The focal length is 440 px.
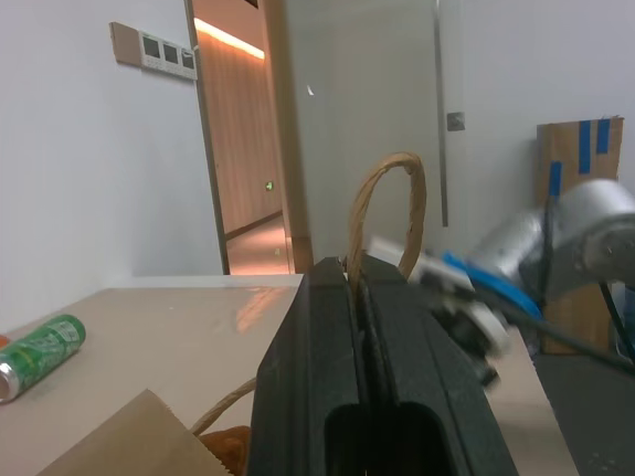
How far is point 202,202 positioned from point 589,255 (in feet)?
3.519

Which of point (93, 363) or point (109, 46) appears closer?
point (93, 363)

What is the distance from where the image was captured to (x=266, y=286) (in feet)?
2.634

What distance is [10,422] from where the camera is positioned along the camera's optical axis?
413mm

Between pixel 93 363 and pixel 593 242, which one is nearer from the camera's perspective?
pixel 593 242

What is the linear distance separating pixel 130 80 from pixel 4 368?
0.716 meters

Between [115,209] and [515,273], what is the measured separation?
2.715 feet

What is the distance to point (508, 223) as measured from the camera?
1.079ft

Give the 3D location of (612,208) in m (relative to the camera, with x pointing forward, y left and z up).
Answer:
(0.286, -0.192, 0.019)

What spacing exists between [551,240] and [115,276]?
83.3 cm

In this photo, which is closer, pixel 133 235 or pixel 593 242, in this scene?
pixel 593 242

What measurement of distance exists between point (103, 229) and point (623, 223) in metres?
0.859

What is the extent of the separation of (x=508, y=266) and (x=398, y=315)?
0.811 ft

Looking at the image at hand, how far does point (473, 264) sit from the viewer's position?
28.4 cm

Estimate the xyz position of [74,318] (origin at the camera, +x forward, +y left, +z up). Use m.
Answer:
(0.566, 0.325, -0.108)

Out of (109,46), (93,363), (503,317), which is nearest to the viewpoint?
(503,317)

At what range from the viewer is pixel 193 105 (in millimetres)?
1199

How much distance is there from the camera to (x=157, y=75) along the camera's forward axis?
1.046 metres

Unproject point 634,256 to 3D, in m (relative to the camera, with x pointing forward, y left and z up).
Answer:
(0.283, -0.205, -0.012)

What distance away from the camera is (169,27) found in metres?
1.104

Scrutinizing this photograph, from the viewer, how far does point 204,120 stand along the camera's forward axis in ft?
4.107

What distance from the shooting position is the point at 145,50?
3.298 ft

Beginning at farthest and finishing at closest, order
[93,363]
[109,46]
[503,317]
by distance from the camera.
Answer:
[109,46] > [93,363] > [503,317]
